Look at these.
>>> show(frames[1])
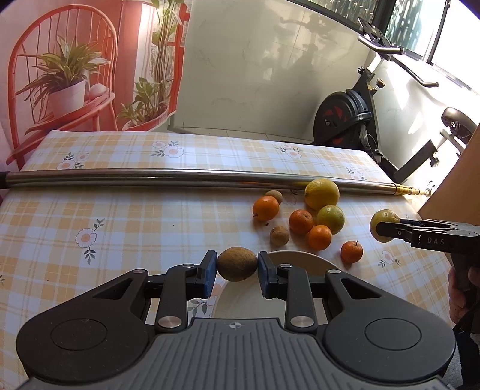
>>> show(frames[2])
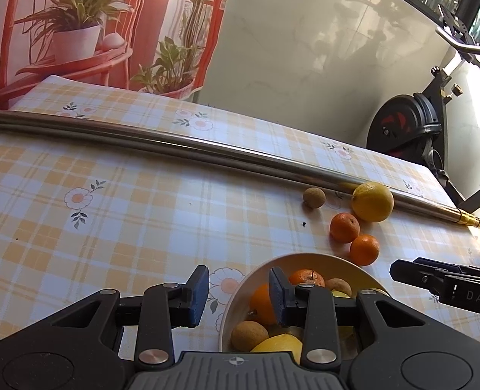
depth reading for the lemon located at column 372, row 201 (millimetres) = 351
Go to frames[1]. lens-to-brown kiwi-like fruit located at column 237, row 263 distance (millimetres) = 129
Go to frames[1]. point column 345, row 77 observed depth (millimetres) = 1345
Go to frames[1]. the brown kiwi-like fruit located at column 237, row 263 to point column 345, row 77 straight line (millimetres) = 1759
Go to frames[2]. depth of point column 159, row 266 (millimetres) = 243
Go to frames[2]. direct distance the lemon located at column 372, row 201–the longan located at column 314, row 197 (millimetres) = 83
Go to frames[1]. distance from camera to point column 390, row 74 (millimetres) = 1025
